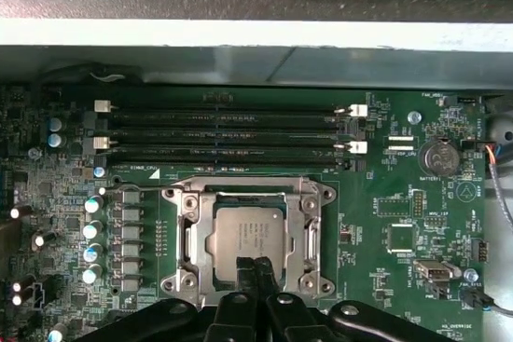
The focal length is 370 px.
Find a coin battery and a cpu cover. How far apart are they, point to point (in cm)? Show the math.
Coin battery: pixel (439, 157), depth ≈ 21.6 cm
Cpu cover: pixel (246, 189), depth ≈ 21.8 cm
Difference across the image ≈ 11.5 cm
Depth difference = 21.8 − 21.6 = 0.2 cm
Total distance = √(difference across the image² + depth difference²) = √(11.5² + 0.2²) = 11.5 cm
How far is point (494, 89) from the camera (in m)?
0.214
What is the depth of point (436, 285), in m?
0.213
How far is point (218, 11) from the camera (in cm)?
7.2
